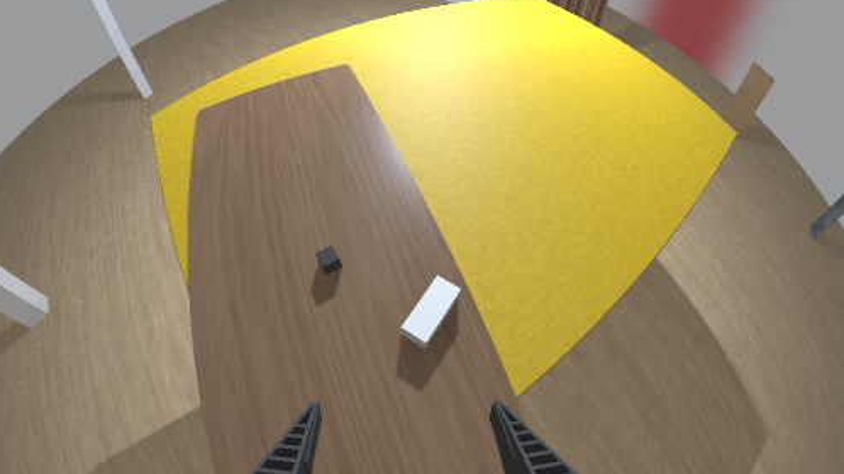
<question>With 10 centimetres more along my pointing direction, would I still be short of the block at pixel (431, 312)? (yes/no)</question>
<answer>yes</answer>
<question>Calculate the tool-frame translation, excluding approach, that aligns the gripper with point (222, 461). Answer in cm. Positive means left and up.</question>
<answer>[15.4, -15.5]</answer>
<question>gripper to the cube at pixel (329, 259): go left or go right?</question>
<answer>left</answer>
